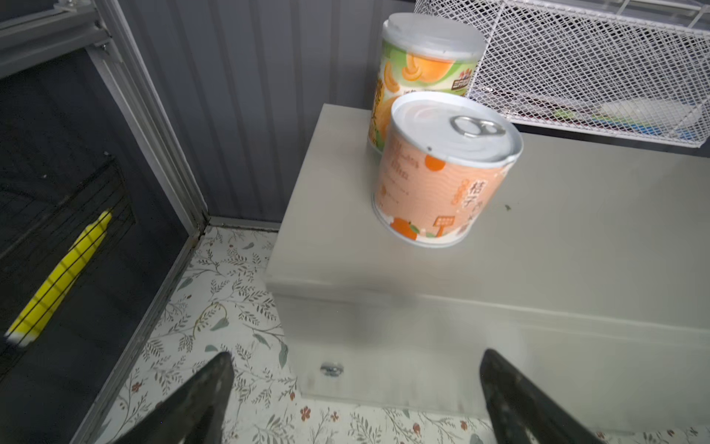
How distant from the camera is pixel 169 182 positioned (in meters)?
0.518

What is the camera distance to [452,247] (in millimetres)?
165

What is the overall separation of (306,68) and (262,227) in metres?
0.358

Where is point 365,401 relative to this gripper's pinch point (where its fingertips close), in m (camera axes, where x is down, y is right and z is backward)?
(0.205, 0.016, -0.287)

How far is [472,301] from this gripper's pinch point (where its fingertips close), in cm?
8.5

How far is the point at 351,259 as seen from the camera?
15.2cm

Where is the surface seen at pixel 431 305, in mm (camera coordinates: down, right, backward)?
(47, 46, -151)

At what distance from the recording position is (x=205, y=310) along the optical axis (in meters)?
0.468

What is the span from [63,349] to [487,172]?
560 millimetres

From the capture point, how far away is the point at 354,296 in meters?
0.150

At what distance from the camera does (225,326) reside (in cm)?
45.4

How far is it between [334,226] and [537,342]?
0.164 metres

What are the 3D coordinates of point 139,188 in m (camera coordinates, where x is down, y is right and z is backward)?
(-0.057, -0.396, -0.456)

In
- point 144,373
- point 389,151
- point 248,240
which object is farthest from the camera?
point 248,240

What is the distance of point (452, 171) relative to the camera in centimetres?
12.2

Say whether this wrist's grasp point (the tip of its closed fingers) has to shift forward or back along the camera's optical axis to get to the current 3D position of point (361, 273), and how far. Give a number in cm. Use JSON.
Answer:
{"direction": "forward", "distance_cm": 5.2}

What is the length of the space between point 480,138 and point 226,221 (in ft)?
2.022

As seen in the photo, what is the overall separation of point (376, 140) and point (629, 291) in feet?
0.651

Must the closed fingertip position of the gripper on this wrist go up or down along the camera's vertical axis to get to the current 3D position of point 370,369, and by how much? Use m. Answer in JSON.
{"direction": "down", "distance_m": 0.093}

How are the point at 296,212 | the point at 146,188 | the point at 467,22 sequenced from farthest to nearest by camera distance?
1. the point at 146,188
2. the point at 467,22
3. the point at 296,212

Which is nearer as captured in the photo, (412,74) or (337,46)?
(412,74)

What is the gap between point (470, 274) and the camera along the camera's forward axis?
0.503 ft

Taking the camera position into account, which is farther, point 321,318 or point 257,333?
point 257,333

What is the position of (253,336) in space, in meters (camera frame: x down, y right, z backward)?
(0.192, -0.182, -0.448)

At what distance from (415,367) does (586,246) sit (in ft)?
0.556

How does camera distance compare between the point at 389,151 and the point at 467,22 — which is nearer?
the point at 389,151

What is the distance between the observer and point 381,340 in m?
0.200
